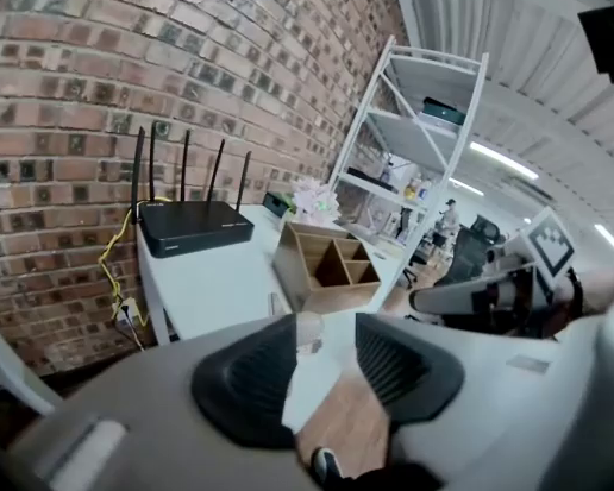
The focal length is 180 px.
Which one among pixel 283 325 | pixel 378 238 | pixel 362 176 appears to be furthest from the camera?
pixel 378 238

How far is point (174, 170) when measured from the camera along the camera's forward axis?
420mm

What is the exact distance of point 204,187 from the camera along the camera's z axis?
52.1cm

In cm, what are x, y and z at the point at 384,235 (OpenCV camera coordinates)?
(52.3, -5.8, 114.0)

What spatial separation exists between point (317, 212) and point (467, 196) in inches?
220.16

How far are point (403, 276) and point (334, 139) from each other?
7.747ft

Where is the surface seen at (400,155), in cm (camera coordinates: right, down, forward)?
(87.7, -83.9, 142.9)

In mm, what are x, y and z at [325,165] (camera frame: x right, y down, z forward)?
(102, -446, 938)

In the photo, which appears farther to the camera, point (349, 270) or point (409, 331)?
point (349, 270)

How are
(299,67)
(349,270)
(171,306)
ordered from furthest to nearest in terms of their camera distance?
1. (299,67)
2. (349,270)
3. (171,306)

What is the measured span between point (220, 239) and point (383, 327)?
0.377 m

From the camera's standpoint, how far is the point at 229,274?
33.2cm

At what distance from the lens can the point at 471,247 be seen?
121.5cm

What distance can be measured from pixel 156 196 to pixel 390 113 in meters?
1.115

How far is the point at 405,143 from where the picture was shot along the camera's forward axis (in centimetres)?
106.8

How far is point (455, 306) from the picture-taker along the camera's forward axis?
0.141 meters

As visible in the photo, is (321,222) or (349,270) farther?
(321,222)

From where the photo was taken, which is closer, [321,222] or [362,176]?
[321,222]

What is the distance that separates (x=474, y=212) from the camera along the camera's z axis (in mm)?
3759

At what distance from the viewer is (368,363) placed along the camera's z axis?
0.308 ft

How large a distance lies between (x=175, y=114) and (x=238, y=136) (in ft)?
0.688

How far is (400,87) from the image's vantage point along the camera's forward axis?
37.33 inches

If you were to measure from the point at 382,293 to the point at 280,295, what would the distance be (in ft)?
0.997
